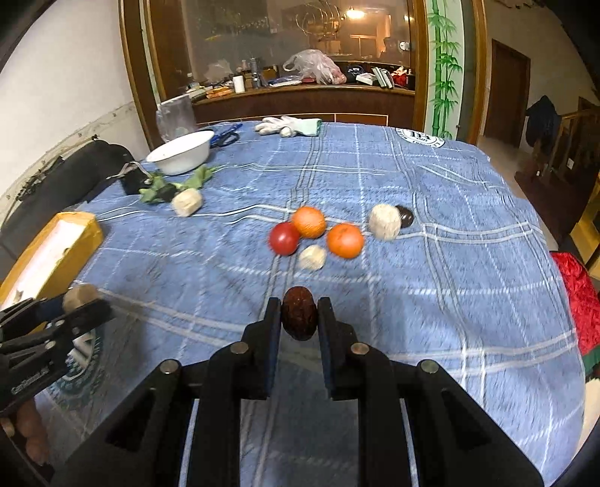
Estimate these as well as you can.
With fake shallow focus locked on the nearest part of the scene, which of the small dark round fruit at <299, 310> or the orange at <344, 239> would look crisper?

the small dark round fruit

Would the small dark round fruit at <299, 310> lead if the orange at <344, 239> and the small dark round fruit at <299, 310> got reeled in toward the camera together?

yes

